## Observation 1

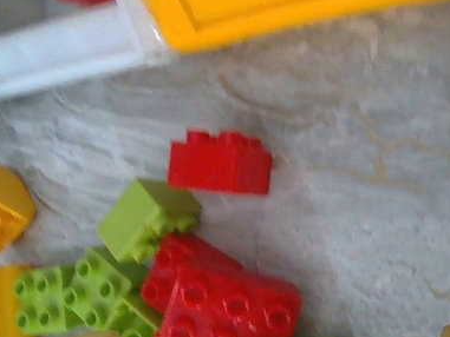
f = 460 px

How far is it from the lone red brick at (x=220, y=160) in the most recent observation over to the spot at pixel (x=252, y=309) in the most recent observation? ~0.057 m
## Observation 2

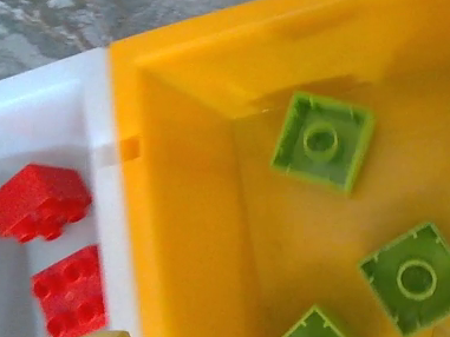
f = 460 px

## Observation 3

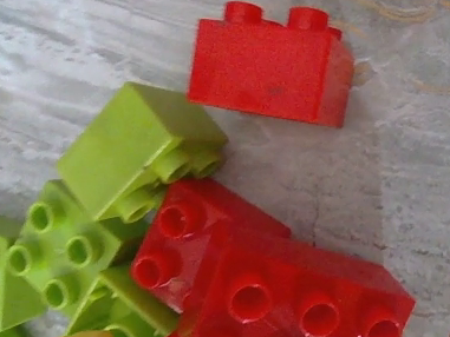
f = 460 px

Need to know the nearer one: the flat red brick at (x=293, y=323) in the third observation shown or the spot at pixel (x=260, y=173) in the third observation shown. the flat red brick at (x=293, y=323) in the third observation shown
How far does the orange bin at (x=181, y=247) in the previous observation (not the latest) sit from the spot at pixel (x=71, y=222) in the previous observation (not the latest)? ~0.105 m
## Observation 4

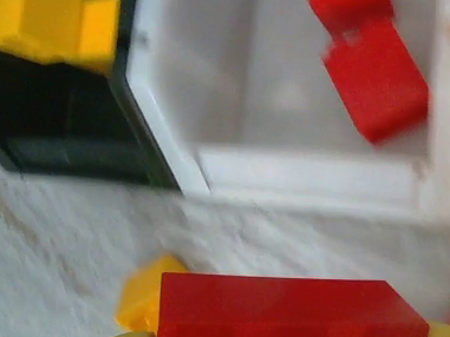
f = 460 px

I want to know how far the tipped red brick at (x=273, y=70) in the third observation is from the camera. ~0.099 m
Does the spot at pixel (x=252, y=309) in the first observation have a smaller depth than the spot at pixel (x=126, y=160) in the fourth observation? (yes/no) yes
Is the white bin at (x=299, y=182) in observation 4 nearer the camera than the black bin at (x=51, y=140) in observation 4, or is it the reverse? the white bin
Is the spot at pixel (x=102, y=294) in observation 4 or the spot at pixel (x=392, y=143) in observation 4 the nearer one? the spot at pixel (x=392, y=143) in observation 4
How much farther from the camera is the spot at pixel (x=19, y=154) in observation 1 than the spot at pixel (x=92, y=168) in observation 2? 0.142 m
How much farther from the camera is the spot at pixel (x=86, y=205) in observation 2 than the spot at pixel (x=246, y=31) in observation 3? 0.130 m
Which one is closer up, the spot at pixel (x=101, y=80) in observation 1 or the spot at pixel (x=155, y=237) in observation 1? the spot at pixel (x=155, y=237) in observation 1
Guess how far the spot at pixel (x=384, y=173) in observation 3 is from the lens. ~0.120 m
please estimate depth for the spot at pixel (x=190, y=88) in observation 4 ~0.200 m
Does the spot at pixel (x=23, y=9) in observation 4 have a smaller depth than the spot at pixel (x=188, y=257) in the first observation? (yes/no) no
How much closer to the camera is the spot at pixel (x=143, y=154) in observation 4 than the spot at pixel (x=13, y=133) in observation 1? 0.079 m
